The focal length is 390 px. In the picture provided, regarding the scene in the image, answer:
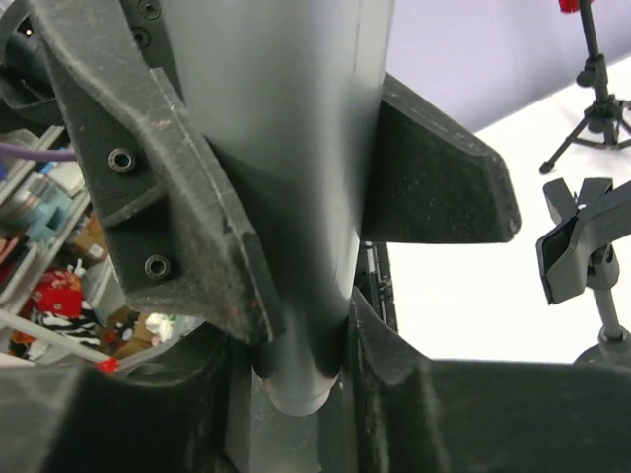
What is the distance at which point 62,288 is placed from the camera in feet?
6.734

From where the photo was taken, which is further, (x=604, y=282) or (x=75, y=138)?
(x=604, y=282)

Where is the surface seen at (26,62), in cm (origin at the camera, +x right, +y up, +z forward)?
(-13.4, 8.1, 17.6)

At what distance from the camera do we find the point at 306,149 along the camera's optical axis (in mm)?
66

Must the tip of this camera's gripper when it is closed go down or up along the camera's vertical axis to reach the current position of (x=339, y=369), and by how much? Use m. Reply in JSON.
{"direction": "down", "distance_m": 0.023}

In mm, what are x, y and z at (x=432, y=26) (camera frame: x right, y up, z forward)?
(196, 365, 658)

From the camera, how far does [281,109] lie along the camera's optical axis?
0.198ft

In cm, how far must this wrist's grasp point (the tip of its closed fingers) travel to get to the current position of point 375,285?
55.3

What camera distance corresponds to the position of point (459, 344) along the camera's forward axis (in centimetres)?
53.2

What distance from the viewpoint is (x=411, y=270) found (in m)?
0.656

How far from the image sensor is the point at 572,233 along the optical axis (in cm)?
19.9

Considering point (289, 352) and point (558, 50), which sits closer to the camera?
point (289, 352)

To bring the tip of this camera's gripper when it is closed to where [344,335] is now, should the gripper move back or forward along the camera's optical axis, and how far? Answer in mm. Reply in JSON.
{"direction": "back", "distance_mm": 35}

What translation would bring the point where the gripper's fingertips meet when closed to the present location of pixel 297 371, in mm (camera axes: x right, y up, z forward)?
(0, -19, -37)

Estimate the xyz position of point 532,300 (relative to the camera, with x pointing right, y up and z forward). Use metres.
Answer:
(0.283, -0.081, 0.507)

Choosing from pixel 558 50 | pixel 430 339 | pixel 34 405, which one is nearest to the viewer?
pixel 34 405

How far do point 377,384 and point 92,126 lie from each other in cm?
8.5

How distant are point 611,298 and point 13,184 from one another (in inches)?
100.96

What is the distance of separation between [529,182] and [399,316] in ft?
0.979

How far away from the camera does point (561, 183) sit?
0.229 meters

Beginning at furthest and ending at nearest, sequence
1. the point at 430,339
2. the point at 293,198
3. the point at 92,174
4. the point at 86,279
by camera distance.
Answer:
the point at 86,279
the point at 430,339
the point at 92,174
the point at 293,198

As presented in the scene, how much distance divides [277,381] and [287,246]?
0.057 m

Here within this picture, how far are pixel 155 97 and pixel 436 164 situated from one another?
0.176 feet

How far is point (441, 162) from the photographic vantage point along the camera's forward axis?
6.2 cm

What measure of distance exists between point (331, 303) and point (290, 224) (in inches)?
1.17

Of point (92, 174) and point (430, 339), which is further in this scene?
point (430, 339)

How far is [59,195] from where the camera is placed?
2205mm
